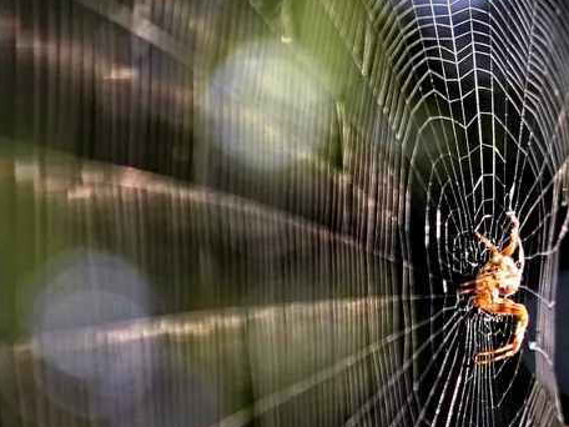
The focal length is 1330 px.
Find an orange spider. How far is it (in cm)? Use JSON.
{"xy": [500, 290], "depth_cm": 16.8}
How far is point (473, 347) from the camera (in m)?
0.172
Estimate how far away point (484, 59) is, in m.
0.158
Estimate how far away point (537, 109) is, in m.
0.157
